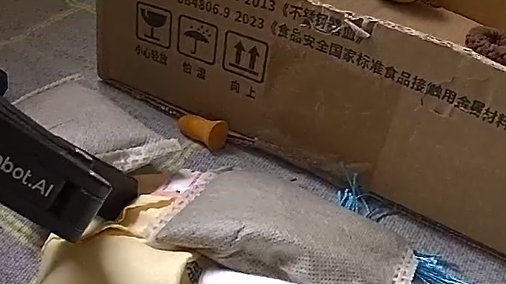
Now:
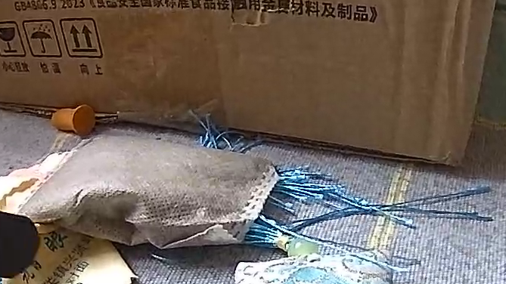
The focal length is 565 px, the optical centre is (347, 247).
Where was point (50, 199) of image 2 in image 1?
[205, 226]
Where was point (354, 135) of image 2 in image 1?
[489, 235]
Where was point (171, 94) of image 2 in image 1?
[323, 143]
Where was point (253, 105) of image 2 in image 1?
[405, 181]
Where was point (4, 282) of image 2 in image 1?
out of view
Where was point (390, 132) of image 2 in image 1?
out of view
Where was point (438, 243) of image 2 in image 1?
out of view
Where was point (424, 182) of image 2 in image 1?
out of view
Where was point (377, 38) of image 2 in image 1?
out of view
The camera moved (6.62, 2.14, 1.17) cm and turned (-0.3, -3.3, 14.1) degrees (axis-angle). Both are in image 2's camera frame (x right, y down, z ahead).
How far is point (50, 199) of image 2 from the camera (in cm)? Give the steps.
In image 1: (205, 226)
Lens distortion: too large to triangulate
Depth ≈ 17.3 cm
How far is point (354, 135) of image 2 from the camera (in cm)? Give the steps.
In image 1: (489, 235)
Lens distortion: small
With the camera's turn undone = (489, 235) rotated by (0.3, 3.3, -14.1) degrees = (516, 193)
Shift in x = 516 - 354 = 162 px
Pixels from centre = 516 - 347 = 169 px
Depth = (focal length · move right - pixels from centre · move ahead) / shift = (565 · 6.62 - 169 · 1.17) / 162 = (3740.3 - 197.73) / 162 = 3542.57 / 162 = 21.9 cm
